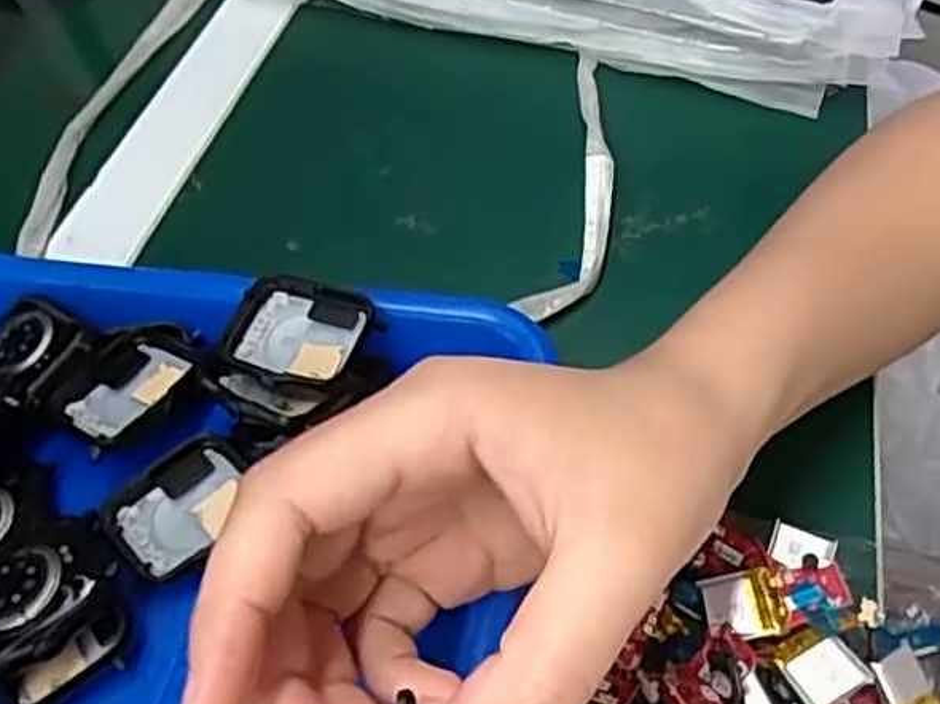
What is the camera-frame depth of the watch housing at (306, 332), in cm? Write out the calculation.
Edges: (233, 318), (358, 346)
True size parallel to the image plane ≈ 4.1 cm
Size in the image = √((358 - 233)² + (346 - 318)²) = 128 px
Focal length ≈ 930 px
Depth = focal length × true size / size in the image = 930 × 4.1 / 128 = 29.8 cm
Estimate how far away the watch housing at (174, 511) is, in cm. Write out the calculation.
Edges: (122, 557), (245, 463)
True size parallel to the image plane ≈ 4.7 cm
Size in the image = √((245 - 122)² + (557 - 463)²) = 155 px
Depth = focal length × true size / size in the image = 930 × 4.7 / 155 = 28.2 cm
